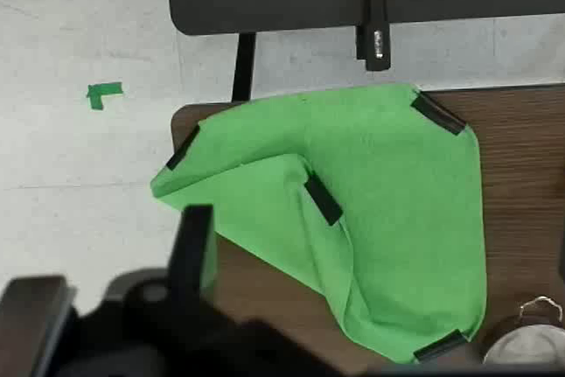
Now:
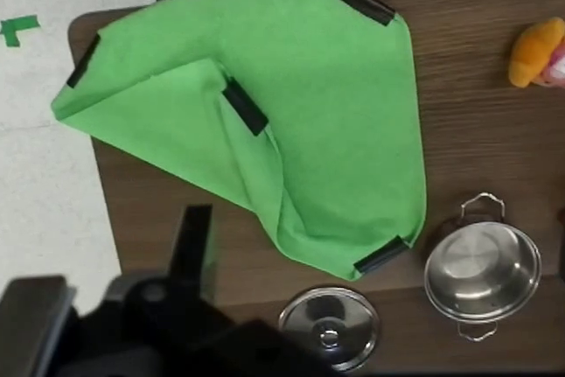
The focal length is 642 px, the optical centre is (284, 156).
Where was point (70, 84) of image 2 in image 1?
[169, 166]
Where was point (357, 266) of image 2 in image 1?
[416, 354]
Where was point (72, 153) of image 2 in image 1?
[140, 212]
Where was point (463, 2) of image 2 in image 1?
[530, 119]
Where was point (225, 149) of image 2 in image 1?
[300, 234]
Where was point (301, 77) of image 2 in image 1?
[375, 175]
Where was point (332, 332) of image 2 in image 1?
out of view
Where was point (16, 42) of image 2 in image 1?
[100, 105]
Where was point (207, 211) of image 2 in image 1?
on the gripper
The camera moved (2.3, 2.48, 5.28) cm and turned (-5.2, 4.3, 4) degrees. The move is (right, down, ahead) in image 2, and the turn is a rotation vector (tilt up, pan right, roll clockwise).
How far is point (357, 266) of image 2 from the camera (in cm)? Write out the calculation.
Match in image 1: (416, 354)
Lens distortion: small
With the camera's turn undone = (416, 354) rotated by (5.2, -4.3, -4) degrees = (375, 282)
Parallax in x = 375 − 357 = 18 px
Pixels from centre = 375 − 284 = 91 px
Depth = (focal length × move right − pixels from centre × move ahead) / parallax = (642 × 2.3 − 91 × 5.28) / 18 = (1476.6 − 480.48) / 18 = 996.12 / 18 = 55.3 cm
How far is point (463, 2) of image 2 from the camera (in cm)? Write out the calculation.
Match in image 1: (530, 119)
Lens distortion: small
With the camera's turn undone = (530, 119) rotated by (5.2, -4.3, -4) degrees = (473, 47)
Parallax in y = 47 − 2 = 45 px
Pixels from centre = 47 − 156 = -109 px
Depth = (focal length × move down − pixels from centre × move ahead) / parallax = (642 × 2.48 − (-109) × 5.28) / 45 = (1592.16 − (-575.52)) / 45 = 2167.68 / 45 = 48.2 cm
